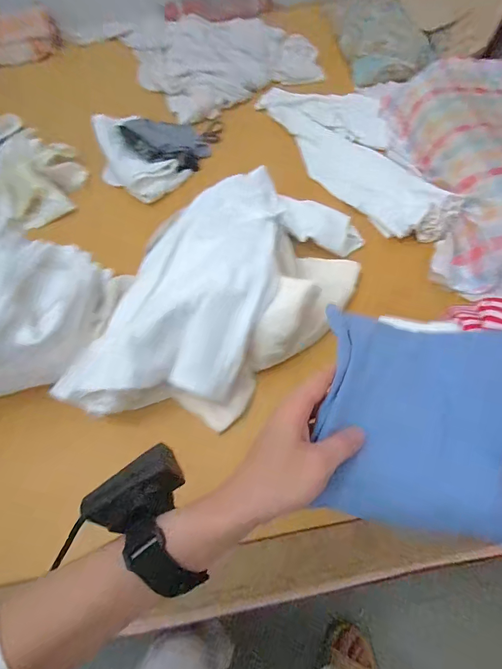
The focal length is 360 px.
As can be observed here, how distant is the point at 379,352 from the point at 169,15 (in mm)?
1698

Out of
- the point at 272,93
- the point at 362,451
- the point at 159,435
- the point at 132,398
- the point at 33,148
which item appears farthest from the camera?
the point at 272,93

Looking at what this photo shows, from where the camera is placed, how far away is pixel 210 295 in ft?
1.77

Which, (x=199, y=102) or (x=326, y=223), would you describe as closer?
(x=326, y=223)

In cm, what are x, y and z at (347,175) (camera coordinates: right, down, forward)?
(21.9, -36.2, 81.4)

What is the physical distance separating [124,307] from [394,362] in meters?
0.42

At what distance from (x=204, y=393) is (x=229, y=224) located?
304 millimetres

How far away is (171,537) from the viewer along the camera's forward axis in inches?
9.09

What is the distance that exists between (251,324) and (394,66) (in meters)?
0.94

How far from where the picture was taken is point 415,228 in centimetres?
68.1

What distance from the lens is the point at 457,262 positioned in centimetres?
65.9

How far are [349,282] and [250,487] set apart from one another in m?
0.46

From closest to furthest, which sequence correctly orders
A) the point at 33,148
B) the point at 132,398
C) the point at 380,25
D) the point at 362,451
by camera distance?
the point at 362,451, the point at 132,398, the point at 33,148, the point at 380,25

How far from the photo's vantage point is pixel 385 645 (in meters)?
0.43

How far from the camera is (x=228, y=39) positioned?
1.06 metres

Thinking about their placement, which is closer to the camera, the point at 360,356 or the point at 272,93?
the point at 360,356

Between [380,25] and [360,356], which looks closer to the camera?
[360,356]

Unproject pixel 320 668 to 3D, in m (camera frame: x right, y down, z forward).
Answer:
(0.084, 0.408, 0.437)

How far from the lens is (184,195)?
896mm

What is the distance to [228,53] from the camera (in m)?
1.06

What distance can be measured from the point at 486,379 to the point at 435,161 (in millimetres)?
615

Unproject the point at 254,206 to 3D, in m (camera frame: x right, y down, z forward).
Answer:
(0.007, -0.241, 0.673)

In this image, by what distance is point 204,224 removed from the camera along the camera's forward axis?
648 millimetres
